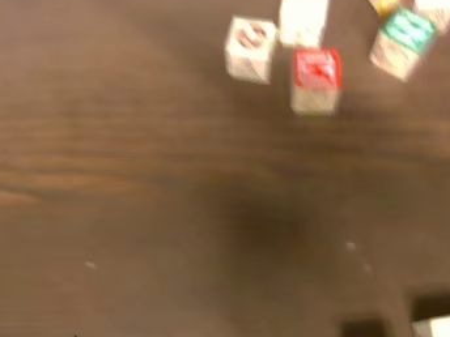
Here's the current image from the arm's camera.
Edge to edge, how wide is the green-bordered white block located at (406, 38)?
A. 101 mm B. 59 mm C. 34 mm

C.

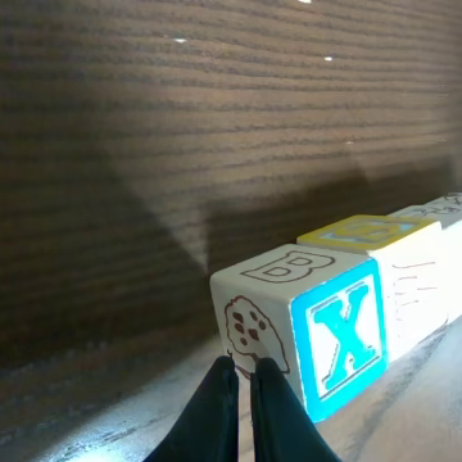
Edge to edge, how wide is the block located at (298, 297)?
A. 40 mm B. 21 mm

A.

